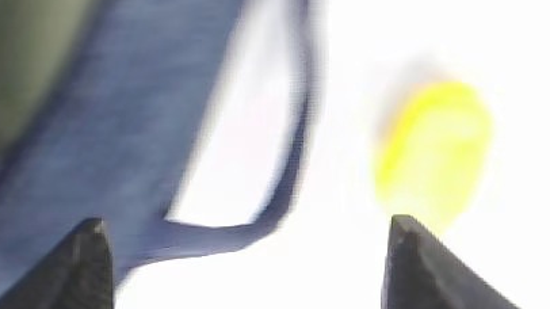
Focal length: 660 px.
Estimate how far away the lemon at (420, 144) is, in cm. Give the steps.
True span ≈ 4.8 cm
Edges: (388, 128), (481, 175)
Span in pixels = √((481 - 388)² + (175 - 128)²) = 104 px
Depth = focal length × true span / span in pixels = 660 × 4.8 / 104 = 30.5 cm
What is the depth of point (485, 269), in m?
0.295
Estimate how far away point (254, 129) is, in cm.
37.2
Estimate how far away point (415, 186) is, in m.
0.315
